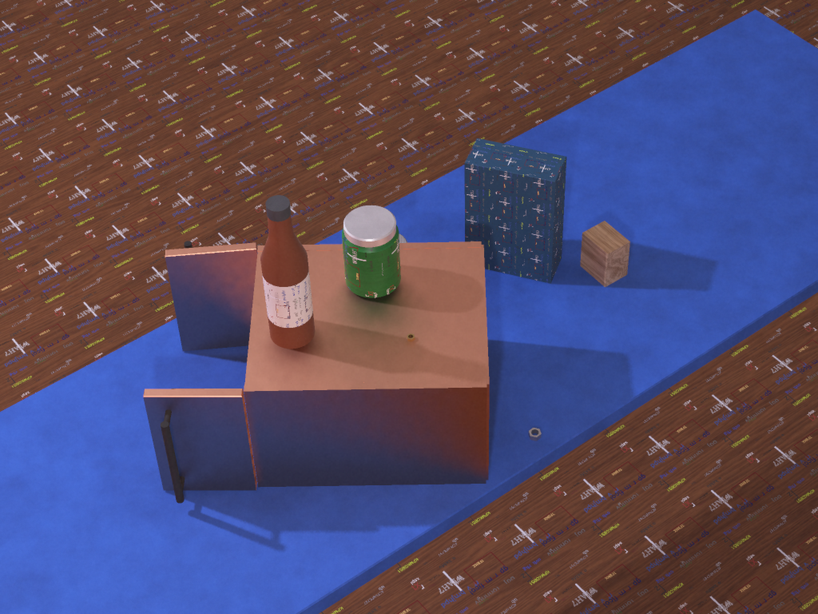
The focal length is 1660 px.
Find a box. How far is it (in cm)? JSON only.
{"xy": [515, 208], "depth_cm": 245.4}
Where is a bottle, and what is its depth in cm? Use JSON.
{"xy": [286, 279], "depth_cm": 209.8}
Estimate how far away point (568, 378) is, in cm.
240.4
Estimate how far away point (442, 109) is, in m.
4.080
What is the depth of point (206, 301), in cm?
239.1
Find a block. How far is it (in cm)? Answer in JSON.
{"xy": [605, 253], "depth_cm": 248.7}
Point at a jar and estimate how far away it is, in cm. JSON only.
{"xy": [371, 251], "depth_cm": 218.3}
